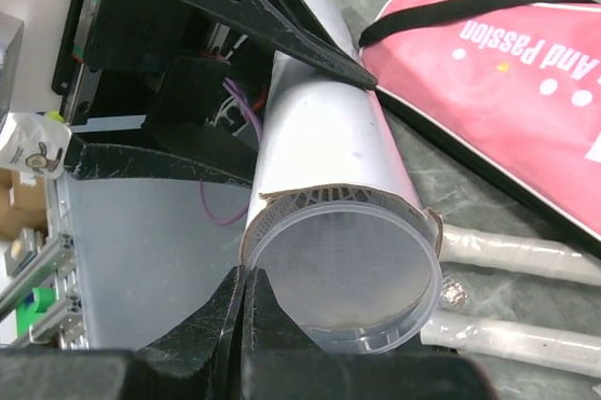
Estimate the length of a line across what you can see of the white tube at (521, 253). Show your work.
True span ≈ 2.4 cm
Edge pixels: (519, 272), (524, 238)
Span in pixels = √((524 − 519)² + (272 − 238)²) = 34 px
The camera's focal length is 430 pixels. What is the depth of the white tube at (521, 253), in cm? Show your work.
Depth = focal length × true span / span in pixels = 430 × 2.4 / 34 = 30.4 cm
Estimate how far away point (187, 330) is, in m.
0.090
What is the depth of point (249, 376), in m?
0.033
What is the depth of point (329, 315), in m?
0.167
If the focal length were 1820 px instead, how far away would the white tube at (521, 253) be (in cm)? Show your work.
Depth = focal length × true span / span in pixels = 1820 × 2.4 / 34 = 128.5 cm
